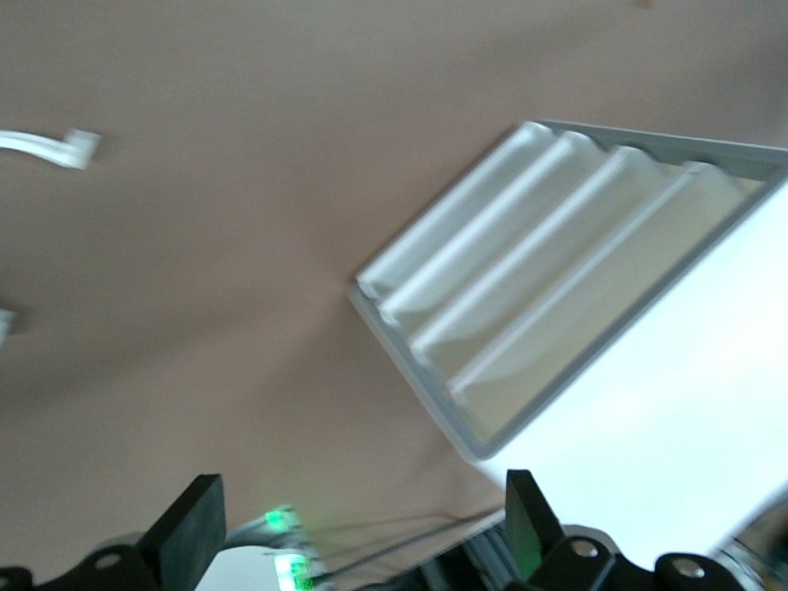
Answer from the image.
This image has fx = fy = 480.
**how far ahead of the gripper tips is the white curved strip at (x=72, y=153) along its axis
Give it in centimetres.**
22.2 cm

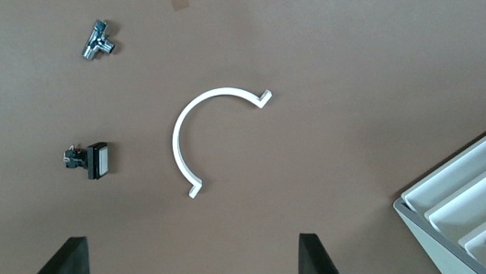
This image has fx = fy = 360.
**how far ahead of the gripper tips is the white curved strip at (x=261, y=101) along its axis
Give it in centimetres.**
36.4 cm

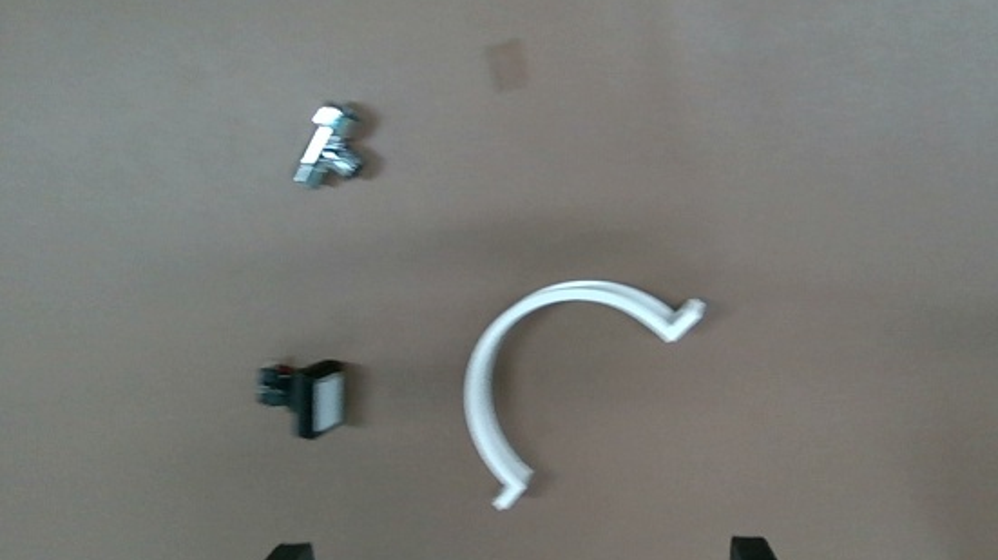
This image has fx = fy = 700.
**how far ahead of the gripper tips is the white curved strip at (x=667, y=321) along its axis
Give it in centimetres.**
27.7 cm

